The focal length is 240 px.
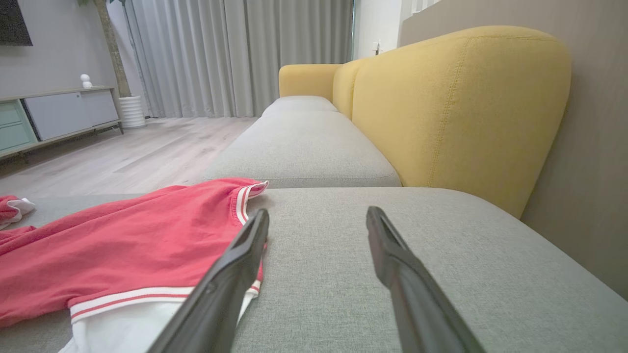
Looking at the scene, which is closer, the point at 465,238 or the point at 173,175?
the point at 465,238

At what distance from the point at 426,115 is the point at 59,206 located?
756 mm

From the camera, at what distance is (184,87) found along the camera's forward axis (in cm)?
335.4

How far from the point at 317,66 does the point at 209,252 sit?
8.896 feet

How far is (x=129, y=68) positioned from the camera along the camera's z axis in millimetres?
3040

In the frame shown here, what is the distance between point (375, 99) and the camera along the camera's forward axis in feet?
3.312

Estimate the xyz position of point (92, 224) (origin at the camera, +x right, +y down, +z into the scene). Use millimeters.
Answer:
(-257, 32, 273)

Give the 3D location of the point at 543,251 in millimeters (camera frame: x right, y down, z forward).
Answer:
(294, 69, 299)

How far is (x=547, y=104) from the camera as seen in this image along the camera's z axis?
19.55 inches

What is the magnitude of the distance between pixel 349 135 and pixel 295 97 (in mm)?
1788

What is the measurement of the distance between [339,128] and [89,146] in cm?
247.8

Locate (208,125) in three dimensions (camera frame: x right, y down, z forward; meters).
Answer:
(-1.294, -0.874, 2.945)

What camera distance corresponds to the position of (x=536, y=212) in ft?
1.965

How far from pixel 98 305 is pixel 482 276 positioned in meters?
0.365

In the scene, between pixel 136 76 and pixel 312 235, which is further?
pixel 136 76

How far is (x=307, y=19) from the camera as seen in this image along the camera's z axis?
10.103ft

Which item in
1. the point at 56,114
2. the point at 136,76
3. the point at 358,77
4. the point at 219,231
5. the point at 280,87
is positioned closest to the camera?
the point at 219,231

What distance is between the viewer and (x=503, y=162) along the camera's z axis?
554 millimetres

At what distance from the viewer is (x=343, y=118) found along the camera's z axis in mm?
1271

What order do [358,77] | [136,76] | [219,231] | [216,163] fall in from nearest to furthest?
[219,231] < [216,163] < [358,77] < [136,76]

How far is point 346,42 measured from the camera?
3.201 m

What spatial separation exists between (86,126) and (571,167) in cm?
316.1
